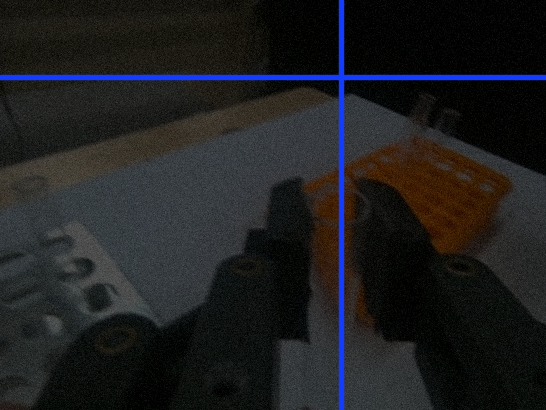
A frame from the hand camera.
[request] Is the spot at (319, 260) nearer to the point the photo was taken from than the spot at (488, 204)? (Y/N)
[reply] Y
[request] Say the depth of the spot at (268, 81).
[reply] about 156.3 centimetres
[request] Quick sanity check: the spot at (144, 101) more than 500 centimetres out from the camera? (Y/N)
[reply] N
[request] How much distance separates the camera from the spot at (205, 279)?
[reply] about 29.5 centimetres
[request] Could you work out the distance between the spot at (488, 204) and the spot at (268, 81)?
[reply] about 135.6 centimetres
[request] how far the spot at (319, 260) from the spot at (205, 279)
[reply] about 22.1 centimetres
